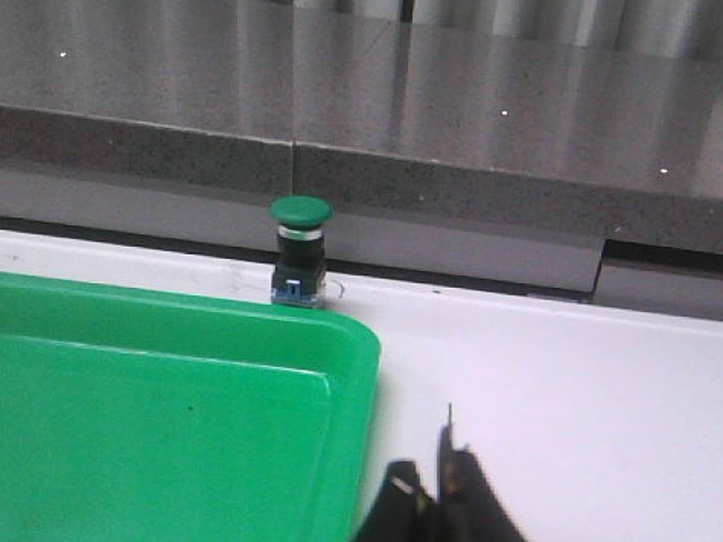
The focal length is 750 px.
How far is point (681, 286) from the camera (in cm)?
55.3
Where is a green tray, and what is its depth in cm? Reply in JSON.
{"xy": [152, 449], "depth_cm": 36.2}
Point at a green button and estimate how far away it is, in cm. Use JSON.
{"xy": [297, 212], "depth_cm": 45.9}
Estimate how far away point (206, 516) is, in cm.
32.8
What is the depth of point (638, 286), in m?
0.56
